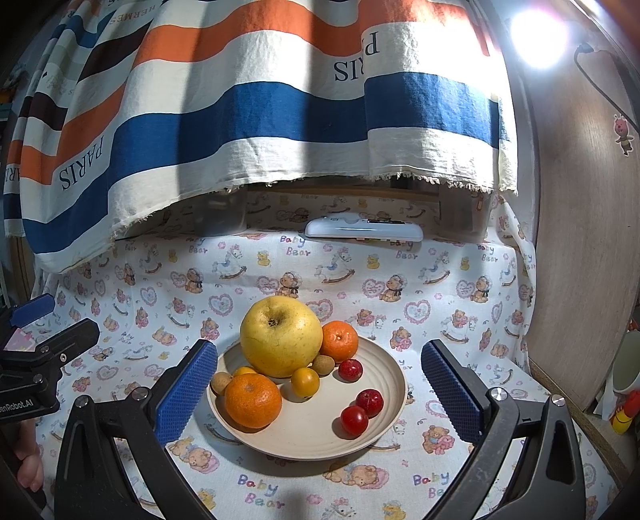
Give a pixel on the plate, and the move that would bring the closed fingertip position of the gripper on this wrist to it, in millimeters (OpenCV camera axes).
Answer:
(320, 437), offset (-1, 104, 44)

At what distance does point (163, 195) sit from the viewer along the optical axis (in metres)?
0.215

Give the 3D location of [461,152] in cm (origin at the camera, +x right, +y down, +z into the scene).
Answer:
(14.1, -11.7, 19.5)

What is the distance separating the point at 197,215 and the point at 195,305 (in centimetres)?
12.5

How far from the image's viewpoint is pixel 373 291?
0.302 m

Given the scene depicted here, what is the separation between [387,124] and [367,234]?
12.5cm

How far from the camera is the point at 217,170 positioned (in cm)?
22.8

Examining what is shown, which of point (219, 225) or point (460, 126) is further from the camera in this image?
point (219, 225)

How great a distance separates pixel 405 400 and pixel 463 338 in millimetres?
153

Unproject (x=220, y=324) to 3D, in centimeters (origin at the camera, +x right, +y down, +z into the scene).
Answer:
(-13.8, 7.5, 31.5)

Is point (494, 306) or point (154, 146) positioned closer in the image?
point (154, 146)

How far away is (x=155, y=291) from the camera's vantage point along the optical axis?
0.309 m

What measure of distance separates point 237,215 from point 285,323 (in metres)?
0.172

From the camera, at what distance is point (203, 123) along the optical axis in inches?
8.71

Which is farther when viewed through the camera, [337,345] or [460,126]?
[337,345]

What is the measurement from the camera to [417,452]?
0.497 feet

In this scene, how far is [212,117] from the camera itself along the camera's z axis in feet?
0.705

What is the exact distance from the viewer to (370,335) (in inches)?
12.33
